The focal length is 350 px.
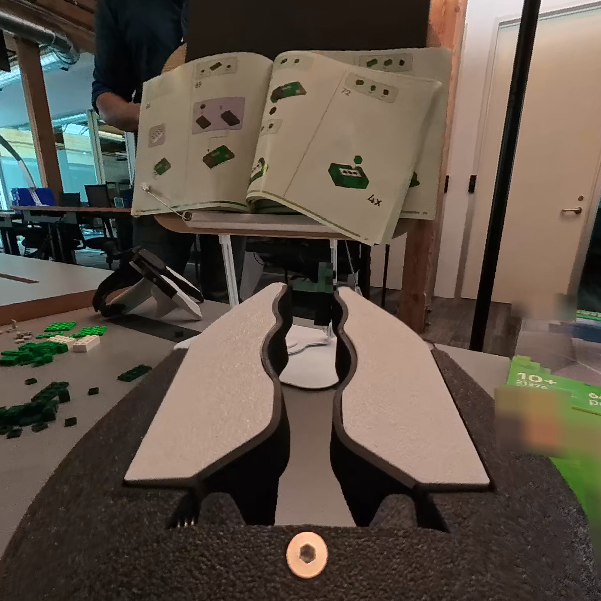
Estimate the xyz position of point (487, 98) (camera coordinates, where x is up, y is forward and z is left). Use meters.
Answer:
(1.776, 3.083, -1.652)

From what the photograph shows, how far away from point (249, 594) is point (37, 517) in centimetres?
3.9

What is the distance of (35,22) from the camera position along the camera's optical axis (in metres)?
4.03

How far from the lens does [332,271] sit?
0.16 meters

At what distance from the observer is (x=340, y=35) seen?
0.39 metres

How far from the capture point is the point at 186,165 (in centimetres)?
41.8

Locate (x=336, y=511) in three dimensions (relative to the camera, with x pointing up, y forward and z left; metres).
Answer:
(-0.129, 0.206, -0.022)

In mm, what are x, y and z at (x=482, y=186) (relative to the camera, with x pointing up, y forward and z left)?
(1068, 3255, -1719)

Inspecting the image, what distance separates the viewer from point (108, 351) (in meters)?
0.44

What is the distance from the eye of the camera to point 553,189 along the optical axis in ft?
9.87

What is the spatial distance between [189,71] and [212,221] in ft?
0.60

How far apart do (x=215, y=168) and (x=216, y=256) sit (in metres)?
1.00

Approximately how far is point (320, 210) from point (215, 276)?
1166 millimetres

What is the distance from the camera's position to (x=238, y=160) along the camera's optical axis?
39.1 centimetres

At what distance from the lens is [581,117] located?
9.234 ft

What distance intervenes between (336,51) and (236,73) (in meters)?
0.11

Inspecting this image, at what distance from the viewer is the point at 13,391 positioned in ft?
1.13
